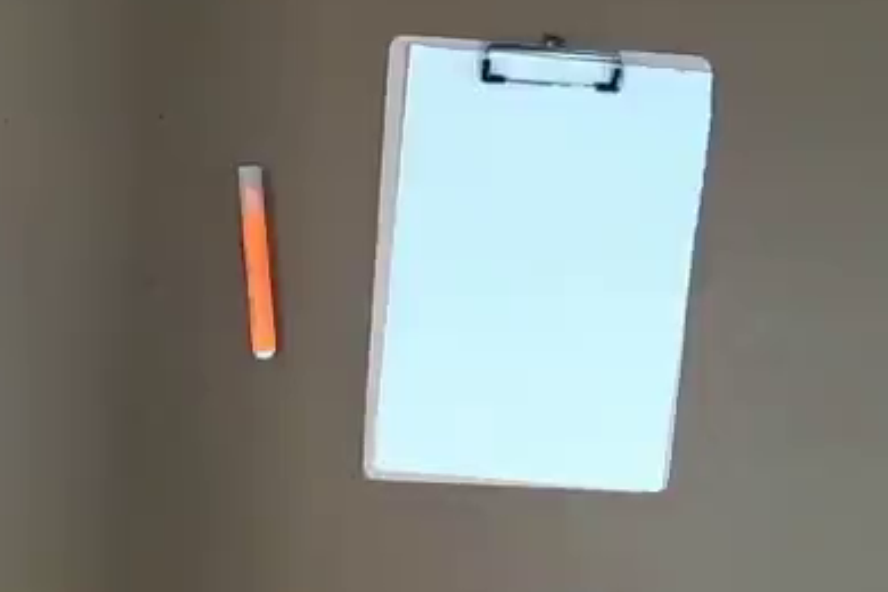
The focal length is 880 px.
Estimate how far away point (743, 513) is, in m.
0.643
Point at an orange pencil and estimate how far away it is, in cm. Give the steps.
Pixel: (251, 176)
Opposite edges: (250, 164), (264, 357)
Size in the image = √((264 - 250)² + (357 - 164)²) = 194 px
Real size ≈ 13.4 cm
Distance = focal length × real size / size in the image = 880 × 13.4 / 194 = 60.8 cm
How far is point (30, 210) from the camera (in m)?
0.605
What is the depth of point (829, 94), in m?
0.611
